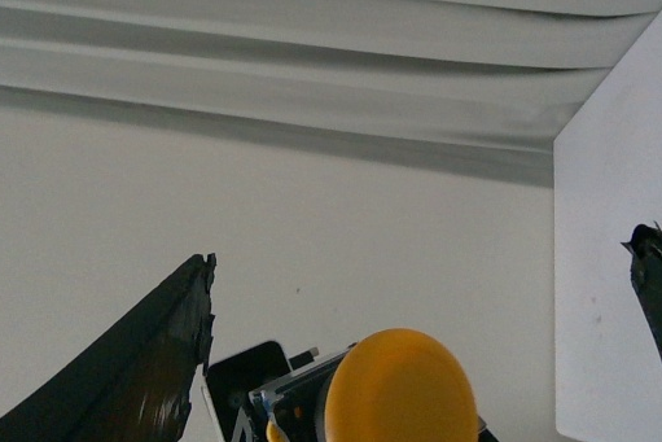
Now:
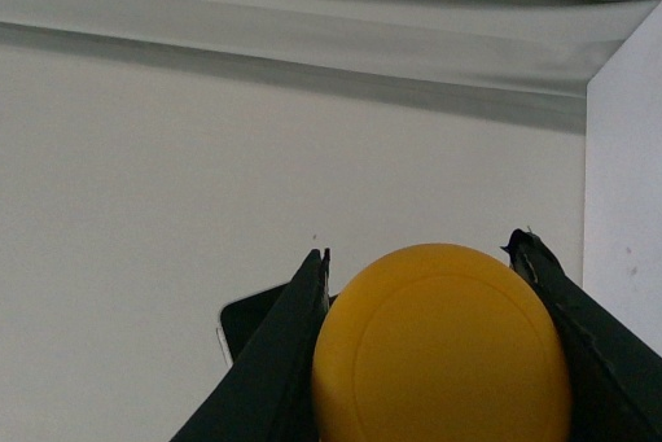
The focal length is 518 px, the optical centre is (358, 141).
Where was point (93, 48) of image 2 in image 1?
[87, 108]
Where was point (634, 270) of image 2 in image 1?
[600, 317]
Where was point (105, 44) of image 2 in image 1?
[98, 105]
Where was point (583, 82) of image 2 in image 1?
[550, 138]
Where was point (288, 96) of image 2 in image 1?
[273, 154]
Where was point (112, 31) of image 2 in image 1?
[106, 93]
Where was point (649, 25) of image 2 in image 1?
[604, 90]
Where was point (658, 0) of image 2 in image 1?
[610, 68]
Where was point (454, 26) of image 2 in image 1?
[428, 91]
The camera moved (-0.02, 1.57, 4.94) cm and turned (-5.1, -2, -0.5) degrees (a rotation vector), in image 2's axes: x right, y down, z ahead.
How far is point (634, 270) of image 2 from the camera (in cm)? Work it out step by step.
In image 1: (600, 317)
Lens distortion: small
Without the rotation = (600, 317) rotated by (5.1, 2, 0.5) degrees = (614, 272)
Parallax in x = 614 − 634 = -20 px
Pixels from centre = 614 − 358 = 256 px
Depth = (focal length × move right − pixels from centre × move ahead) / parallax = (518 × (-0.02) − 256 × 4.94) / (-20) = (-10.36 − 1264.64) / (-20) = -1275 / (-20) = 63.8 cm
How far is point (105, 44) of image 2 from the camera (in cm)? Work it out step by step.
In image 1: (98, 105)
Lens distortion: small
Without the rotation = (98, 105) rotated by (5.1, 2, 0.5) degrees = (118, 57)
Parallax in x = 118 − 105 = 13 px
Pixels from centre = 118 − 358 = -240 px
Depth = (focal length × move right − pixels from centre × move ahead) / parallax = (518 × (-0.02) − (-240) × 4.94) / 13 = (-10.36 − (-1185.6)) / 13 = 1175.24 / 13 = 90.4 cm
